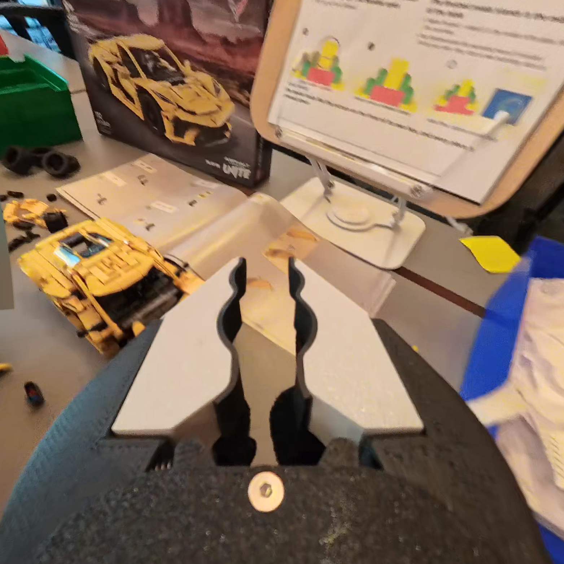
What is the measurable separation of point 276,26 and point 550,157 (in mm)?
3029

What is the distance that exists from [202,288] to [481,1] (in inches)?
14.45

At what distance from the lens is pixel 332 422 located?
0.218 ft

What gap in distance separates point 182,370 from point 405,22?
0.395 m

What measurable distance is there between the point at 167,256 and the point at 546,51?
41.6 cm

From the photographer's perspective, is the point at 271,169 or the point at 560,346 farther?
the point at 271,169

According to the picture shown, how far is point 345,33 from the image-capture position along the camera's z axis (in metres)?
0.336

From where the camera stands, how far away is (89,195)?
0.473 meters

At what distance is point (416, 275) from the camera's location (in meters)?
0.433

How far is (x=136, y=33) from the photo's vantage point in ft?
1.499

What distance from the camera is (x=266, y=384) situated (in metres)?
0.299

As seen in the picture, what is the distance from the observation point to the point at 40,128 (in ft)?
1.770

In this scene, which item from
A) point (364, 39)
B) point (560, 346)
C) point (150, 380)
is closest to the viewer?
point (150, 380)

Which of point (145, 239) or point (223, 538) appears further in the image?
point (145, 239)

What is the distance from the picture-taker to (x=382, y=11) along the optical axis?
0.314m

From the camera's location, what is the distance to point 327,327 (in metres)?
0.091

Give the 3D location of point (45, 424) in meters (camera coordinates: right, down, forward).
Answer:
(-0.215, 0.130, 0.251)

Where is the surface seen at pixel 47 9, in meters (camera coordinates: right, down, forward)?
(-0.700, -0.808, 0.867)

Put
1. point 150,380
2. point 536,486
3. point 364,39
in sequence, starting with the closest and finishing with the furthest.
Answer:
point 150,380, point 536,486, point 364,39

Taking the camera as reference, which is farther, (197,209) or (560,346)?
(197,209)

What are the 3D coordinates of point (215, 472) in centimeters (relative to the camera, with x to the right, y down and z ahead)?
(-1.2, 3.4, 5.1)

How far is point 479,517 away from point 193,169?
2.018 ft

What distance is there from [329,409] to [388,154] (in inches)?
13.38
